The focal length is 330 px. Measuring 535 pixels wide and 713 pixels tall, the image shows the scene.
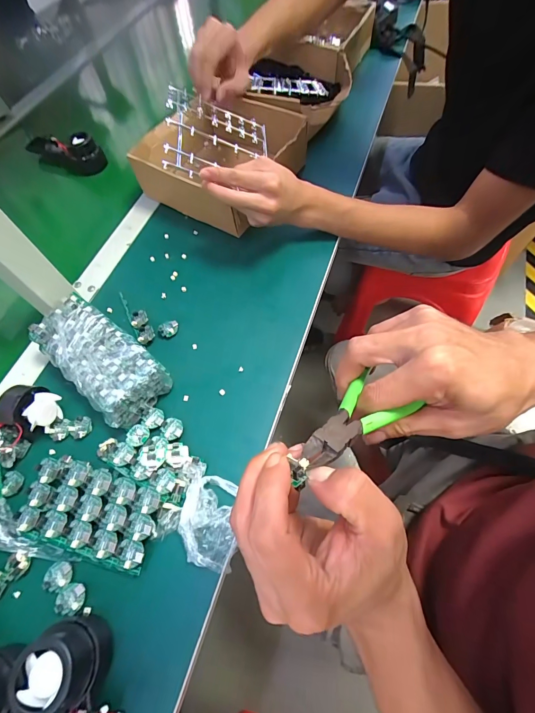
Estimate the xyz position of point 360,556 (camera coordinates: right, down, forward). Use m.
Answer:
(0.049, 0.106, 0.177)

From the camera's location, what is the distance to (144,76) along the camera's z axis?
2.19m

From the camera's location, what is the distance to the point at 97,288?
1.544ft

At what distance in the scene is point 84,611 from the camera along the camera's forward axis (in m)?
0.30

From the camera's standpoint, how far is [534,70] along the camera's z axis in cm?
56.2

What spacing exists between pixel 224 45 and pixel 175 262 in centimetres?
30.0

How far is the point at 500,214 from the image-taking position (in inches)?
17.39

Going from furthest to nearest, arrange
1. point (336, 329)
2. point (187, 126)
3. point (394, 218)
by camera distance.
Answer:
1. point (336, 329)
2. point (394, 218)
3. point (187, 126)

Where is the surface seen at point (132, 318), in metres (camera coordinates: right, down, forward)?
(-0.176, -0.049, 0.435)

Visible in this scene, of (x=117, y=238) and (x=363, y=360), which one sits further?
(x=117, y=238)

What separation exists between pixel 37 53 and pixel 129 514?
3.699 ft

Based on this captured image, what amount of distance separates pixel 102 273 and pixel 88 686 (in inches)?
17.69

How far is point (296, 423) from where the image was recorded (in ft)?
3.40

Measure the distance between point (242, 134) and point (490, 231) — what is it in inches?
14.69

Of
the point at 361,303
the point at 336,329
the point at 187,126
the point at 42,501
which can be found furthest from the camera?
the point at 336,329

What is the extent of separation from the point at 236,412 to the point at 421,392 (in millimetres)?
226

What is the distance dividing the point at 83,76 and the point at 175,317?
1.12 meters

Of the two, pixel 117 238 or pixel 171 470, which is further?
pixel 117 238

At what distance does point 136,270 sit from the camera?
0.48 meters

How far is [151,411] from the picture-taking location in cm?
37.6

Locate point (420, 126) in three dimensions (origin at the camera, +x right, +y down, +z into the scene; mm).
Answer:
(408, -614, 885)

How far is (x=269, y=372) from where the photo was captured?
1.331ft

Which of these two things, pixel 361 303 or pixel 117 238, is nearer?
pixel 117 238
